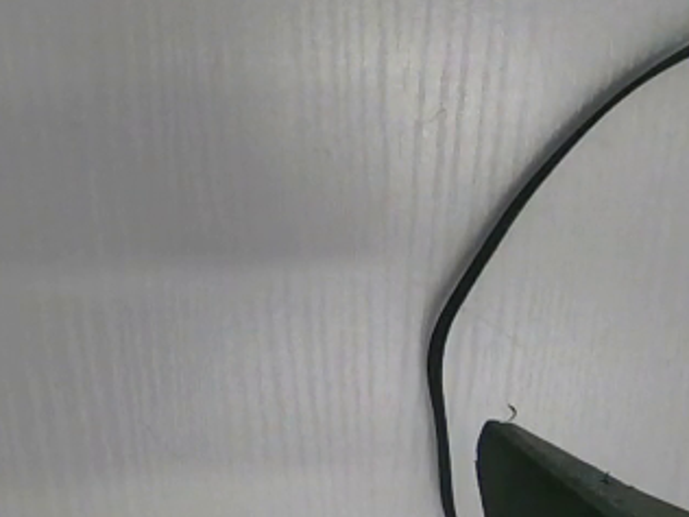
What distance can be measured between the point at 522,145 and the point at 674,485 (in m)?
0.109

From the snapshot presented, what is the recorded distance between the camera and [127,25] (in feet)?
0.665

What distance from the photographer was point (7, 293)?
21.1cm

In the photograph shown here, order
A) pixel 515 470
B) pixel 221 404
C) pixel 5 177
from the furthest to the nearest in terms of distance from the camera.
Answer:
pixel 221 404 → pixel 5 177 → pixel 515 470

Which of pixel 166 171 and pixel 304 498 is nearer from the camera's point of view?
pixel 166 171

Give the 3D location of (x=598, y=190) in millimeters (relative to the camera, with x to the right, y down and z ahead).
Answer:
(62, -16, 228)

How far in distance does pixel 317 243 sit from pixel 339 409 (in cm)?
4.6

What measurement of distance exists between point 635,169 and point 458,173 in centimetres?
4.5

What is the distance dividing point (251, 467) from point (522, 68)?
0.408ft

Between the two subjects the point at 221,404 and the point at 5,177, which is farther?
the point at 221,404

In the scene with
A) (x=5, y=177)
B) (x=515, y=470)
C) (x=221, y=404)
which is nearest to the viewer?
(x=515, y=470)

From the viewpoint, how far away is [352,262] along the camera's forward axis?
223mm

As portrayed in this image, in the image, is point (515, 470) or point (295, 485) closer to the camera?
point (515, 470)

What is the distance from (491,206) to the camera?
22.6cm

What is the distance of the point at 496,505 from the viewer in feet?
0.463

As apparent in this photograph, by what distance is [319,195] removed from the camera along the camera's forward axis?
8.60 inches

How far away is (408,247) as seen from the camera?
0.225 metres

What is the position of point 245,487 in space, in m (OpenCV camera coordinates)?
(-0.029, 0.064, 0.234)

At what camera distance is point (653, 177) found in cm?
23.0

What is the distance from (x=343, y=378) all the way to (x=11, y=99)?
0.110 meters

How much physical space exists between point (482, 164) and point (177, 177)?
0.250 ft

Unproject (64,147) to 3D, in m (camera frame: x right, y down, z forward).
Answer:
(-0.070, -0.027, 0.206)

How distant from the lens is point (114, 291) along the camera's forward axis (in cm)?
21.6
